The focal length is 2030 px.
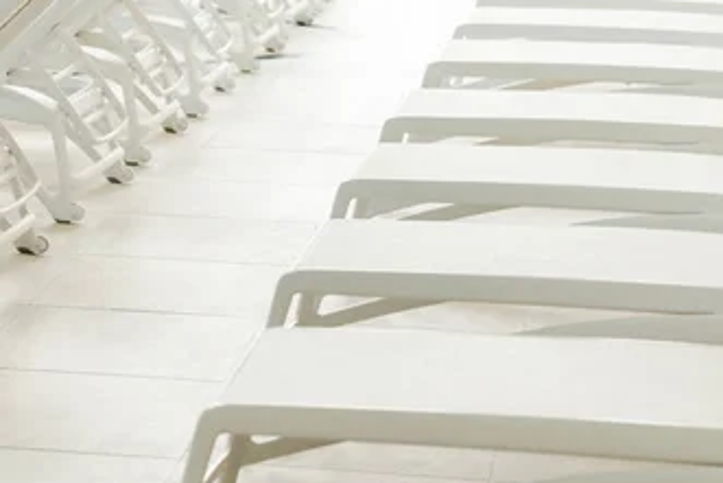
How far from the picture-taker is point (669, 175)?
400 cm

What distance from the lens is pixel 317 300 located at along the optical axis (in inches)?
143

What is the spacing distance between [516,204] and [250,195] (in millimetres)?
2048

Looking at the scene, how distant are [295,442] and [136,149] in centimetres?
329

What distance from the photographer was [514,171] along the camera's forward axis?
13.3 ft

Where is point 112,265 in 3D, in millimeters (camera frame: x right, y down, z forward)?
(-607, 59, 4951)

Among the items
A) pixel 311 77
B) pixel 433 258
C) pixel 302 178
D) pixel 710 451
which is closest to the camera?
pixel 710 451

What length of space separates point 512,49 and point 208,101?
6.66 ft

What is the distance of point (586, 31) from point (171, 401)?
2590 mm

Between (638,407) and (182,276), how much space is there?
246 centimetres

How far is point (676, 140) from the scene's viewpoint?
14.7 feet

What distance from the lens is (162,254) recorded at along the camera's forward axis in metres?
5.08

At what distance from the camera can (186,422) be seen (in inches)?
148

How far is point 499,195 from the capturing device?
384 cm

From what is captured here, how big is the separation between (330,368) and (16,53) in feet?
8.15

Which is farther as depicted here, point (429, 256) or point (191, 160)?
point (191, 160)

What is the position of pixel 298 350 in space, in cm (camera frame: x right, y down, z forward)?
(-9, 15, 277)

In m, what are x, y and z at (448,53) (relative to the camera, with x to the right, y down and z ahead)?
(0.24, -0.52, 5.61)

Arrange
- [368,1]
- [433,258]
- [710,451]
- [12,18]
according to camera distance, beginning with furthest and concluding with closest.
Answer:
[368,1]
[12,18]
[433,258]
[710,451]

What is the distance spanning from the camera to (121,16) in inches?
290

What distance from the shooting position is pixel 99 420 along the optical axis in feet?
12.3

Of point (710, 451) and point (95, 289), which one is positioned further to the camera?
point (95, 289)

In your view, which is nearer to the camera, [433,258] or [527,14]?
[433,258]
